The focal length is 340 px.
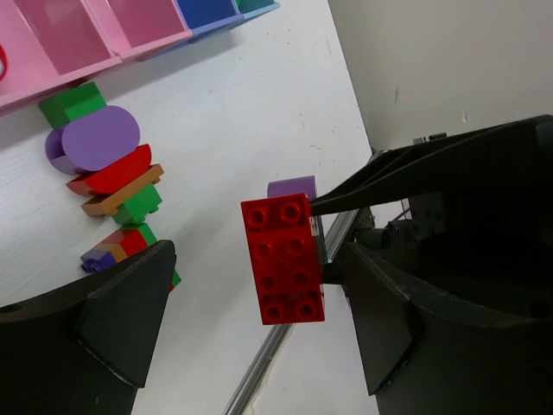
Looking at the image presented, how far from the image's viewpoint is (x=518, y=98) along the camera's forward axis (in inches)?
25.86

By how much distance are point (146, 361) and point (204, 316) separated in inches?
10.07

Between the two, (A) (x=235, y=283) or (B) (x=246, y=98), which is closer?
(A) (x=235, y=283)

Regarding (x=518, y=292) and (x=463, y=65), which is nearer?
(x=518, y=292)

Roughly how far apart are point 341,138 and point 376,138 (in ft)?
0.802

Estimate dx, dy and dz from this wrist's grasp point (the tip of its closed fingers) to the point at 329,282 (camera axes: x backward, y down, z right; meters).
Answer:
(-0.033, 0.022, 0.037)

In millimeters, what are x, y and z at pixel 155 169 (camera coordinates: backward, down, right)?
(-289, -35, -97)

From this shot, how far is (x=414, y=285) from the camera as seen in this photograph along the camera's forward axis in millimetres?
93

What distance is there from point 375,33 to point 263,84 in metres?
0.396

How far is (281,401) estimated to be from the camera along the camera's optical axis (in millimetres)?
466

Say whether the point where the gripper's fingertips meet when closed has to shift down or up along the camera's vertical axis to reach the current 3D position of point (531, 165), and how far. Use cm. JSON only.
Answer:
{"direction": "up", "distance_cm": 3.2}

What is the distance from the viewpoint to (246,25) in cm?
44.0

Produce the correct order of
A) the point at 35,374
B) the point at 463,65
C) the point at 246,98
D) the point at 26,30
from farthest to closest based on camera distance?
the point at 463,65 > the point at 246,98 > the point at 26,30 > the point at 35,374

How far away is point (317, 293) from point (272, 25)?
0.447 meters

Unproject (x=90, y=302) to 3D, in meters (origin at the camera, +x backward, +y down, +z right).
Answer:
(-0.083, 0.022, -0.044)

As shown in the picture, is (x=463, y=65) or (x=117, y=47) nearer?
(x=117, y=47)

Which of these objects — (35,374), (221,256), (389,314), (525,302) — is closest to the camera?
(35,374)

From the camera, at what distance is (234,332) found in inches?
15.85

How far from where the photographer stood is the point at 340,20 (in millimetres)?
732

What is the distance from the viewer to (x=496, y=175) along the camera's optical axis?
0.125 meters

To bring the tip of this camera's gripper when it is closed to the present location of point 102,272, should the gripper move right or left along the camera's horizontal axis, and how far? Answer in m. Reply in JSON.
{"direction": "left", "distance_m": 0.046}

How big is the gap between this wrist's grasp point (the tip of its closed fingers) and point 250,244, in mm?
16

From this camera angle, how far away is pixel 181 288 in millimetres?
344

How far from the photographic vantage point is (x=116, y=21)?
0.294m

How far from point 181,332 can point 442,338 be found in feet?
1.045

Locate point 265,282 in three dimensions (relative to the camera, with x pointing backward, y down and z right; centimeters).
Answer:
(-16.6, 3.5, -0.2)

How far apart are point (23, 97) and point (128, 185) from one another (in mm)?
101
